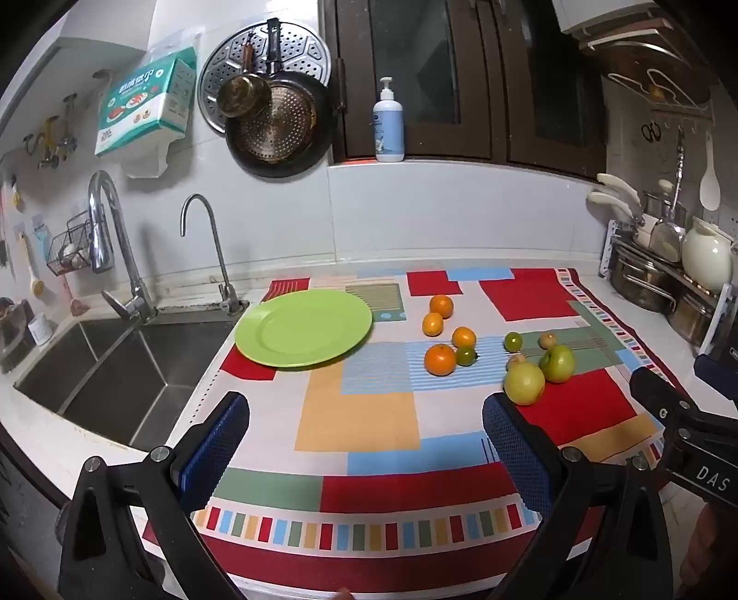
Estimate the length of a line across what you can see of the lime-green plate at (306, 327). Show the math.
Real size ≈ 21.4 cm
Edges: (235, 344), (370, 312)
Apparent size = √((370 − 235)² + (344 − 312)²) = 139 px
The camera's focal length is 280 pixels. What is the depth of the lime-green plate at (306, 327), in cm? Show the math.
Distance from the camera = focal length × real size ÷ apparent size = 280 × 21.4 ÷ 139 = 43.1 cm
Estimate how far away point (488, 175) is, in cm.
49.8
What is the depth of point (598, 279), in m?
0.564
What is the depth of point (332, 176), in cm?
50.7
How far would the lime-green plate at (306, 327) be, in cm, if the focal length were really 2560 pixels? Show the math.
Distance from the camera = focal length × real size ÷ apparent size = 2560 × 21.4 ÷ 139 = 394.1 cm
